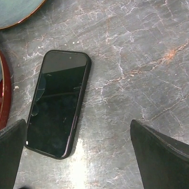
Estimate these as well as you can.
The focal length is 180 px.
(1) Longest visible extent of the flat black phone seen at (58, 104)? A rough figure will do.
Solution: 6 inches
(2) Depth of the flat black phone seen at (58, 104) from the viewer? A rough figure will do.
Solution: 10 inches
